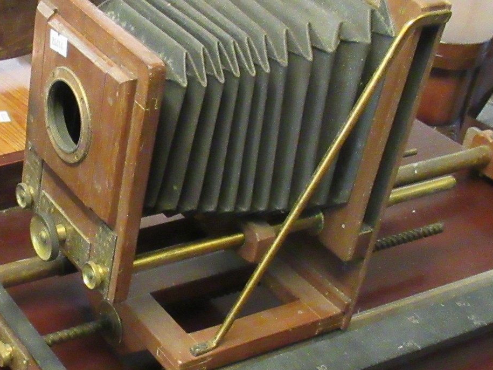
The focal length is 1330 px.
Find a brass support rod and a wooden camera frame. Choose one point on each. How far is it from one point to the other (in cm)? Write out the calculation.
Brass support rod: at (316, 176), depth ~ 106.5 cm
Wooden camera frame: at (125, 152), depth ~ 100.6 cm
Offset in the image plane ~ 15.6 cm
Depth offset = 106.5 - 100.6 = 5.9 cm
Distance = sqrt(offset in the image plane**2 + depth offset**2) = sqrt(15.6**2 + 5.9**2) = 16.7 cm
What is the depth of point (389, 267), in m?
1.328
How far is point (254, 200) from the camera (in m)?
1.122
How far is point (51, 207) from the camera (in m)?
1.132
